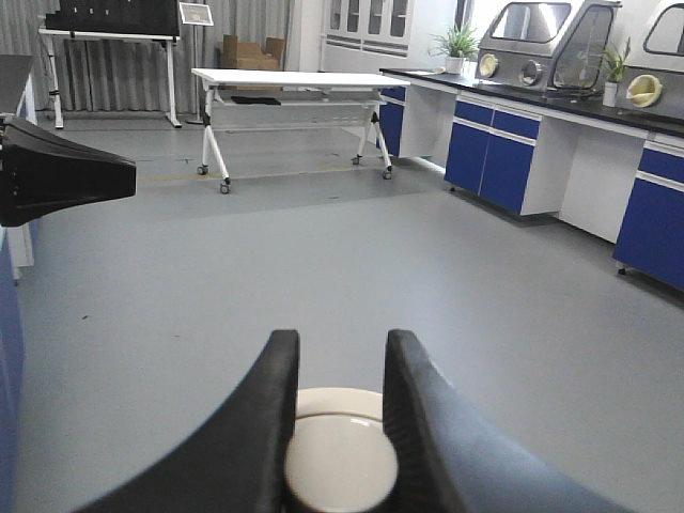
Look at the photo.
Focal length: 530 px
**Question:** What's farther from the viewpoint: the point at (563, 40) or the point at (316, 406)? Answer in a sentence.
**Answer:** The more distant is the point at (563, 40).

**Question:** Depth reading at the point at (98, 387)? Answer in a sentence.
**Answer:** The point at (98, 387) sits about 1.66 m away.

**Question:** Kindly provide the distance between the point at (302, 230) and the point at (77, 255). Tell me briefly.
**Answer:** Straight line: 1.14 m.

**Question:** Tell me how far it is between the point at (560, 379) and the point at (316, 406). Tell me briefly.
**Answer:** ~1.97 m

